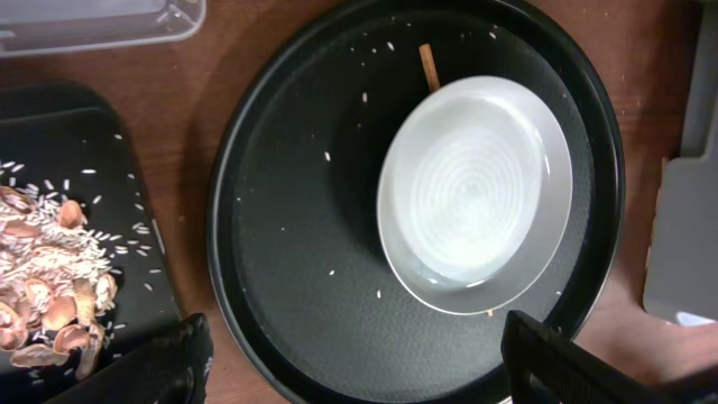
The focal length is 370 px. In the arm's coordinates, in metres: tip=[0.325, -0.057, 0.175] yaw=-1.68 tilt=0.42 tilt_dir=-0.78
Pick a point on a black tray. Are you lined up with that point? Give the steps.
Black tray: at (342, 346)
Going straight down, the gripper lands at: (291, 217)
Gap right in the image ≈ 0.039 m
Gap up in the image ≈ -0.109 m
Image right, in the arm's axes = (cos(yaw), sin(yaw)) = (cos(-1.68), sin(-1.68)) = (-0.109, -0.994)
Image up, in the arm's axes = (-sin(yaw), cos(yaw)) = (0.994, -0.109)
Move = gap right × image right + gap up × image up = 0.039 × (-0.109, -0.994) + (-0.109) × (0.994, -0.109) = (-0.113, -0.027) m
Target = tip + move = (0.325, -0.057) + (-0.113, -0.027) = (0.212, -0.084) m
Length of the move = √((-0.113)² + (-0.027)²) = 0.116 m
Lined up (within 0.02 m)? 0.116 ≥ 0.02, so no
